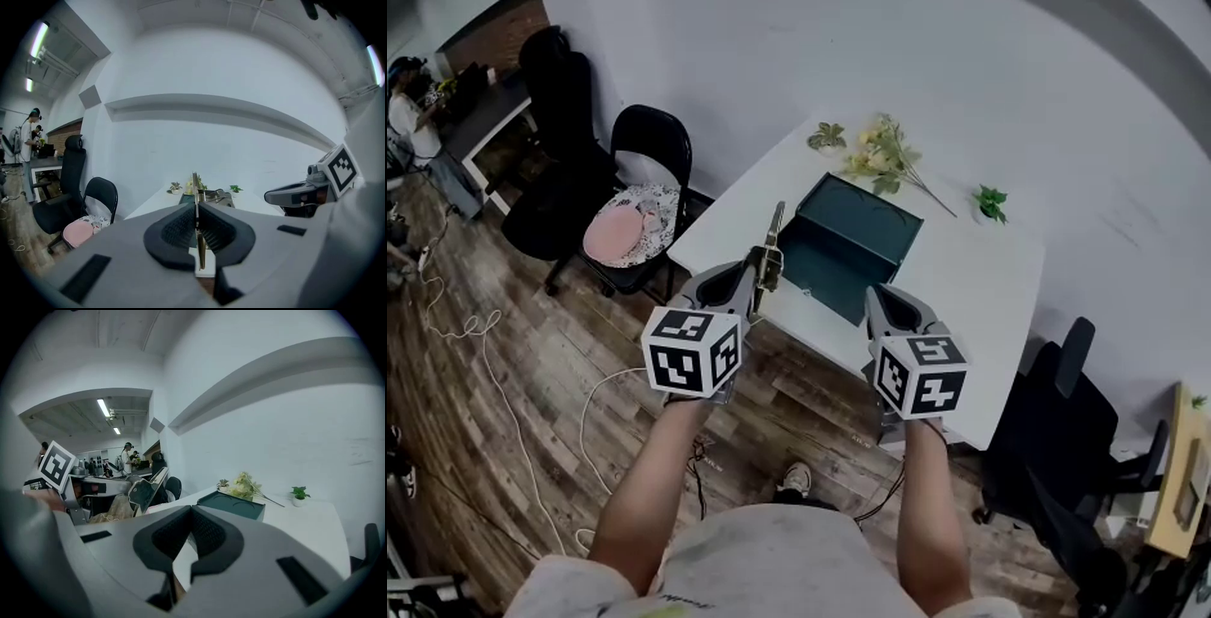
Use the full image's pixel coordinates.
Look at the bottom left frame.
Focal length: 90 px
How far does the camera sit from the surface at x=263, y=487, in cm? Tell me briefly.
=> 47.4 centimeters.
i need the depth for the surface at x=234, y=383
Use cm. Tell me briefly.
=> Close to 44.9 centimeters.
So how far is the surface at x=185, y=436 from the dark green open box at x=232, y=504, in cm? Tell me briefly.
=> 98.3 centimeters or so.
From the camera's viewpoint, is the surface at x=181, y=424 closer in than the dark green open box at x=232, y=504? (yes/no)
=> no
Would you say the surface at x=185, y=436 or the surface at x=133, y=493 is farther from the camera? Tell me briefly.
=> The surface at x=185, y=436.
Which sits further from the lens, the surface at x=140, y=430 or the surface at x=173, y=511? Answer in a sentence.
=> That's the surface at x=140, y=430.
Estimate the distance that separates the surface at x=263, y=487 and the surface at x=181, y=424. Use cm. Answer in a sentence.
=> The distance is about 113.1 centimeters.
